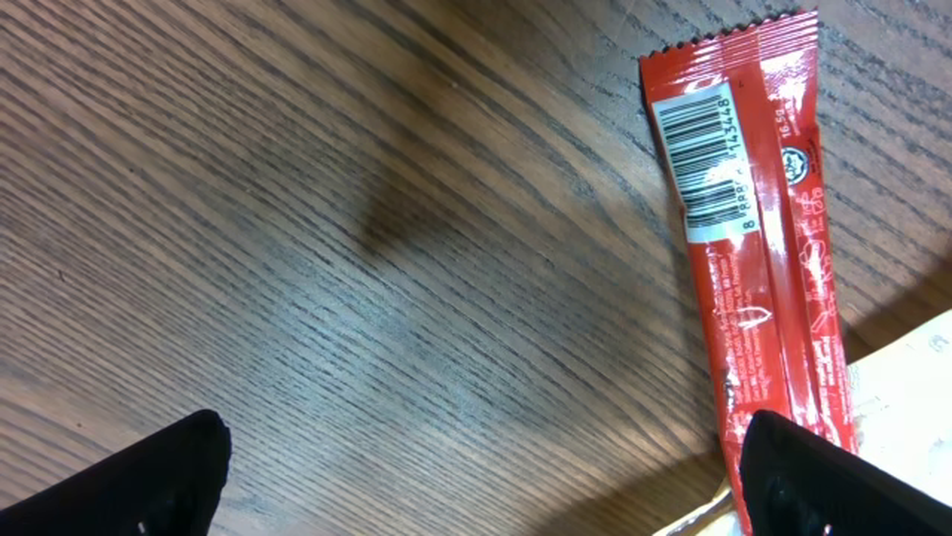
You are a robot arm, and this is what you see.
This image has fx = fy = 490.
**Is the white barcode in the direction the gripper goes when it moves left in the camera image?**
no

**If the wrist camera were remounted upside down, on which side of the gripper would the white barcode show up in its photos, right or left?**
left

